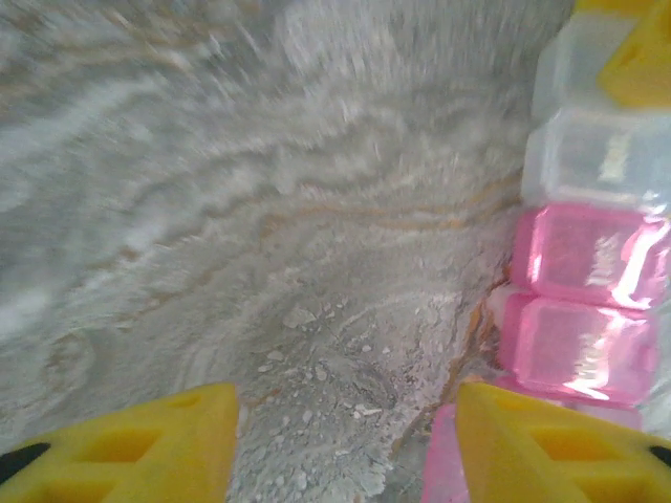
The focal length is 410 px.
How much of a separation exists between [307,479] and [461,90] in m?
0.148

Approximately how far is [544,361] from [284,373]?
85mm

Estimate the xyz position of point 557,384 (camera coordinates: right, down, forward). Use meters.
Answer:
(0.065, 0.040, 0.122)

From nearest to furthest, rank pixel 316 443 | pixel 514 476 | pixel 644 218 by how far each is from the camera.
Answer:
pixel 514 476, pixel 644 218, pixel 316 443

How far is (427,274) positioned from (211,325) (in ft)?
0.257

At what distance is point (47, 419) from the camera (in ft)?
0.475

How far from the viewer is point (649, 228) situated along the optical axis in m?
0.122

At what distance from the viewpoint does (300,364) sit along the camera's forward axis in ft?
0.475

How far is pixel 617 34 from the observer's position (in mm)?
124

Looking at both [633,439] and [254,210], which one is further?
[254,210]

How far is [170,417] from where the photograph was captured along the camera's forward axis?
0.073m

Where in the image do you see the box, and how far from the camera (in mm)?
(587,261), 122 mm

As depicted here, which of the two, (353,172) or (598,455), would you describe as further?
(353,172)

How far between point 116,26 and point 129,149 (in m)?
0.045

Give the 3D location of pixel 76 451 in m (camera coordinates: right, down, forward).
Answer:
(-0.041, 0.031, 0.063)

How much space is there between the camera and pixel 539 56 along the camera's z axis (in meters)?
0.145

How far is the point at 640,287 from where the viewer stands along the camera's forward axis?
0.398 feet

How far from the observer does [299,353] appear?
0.145 meters
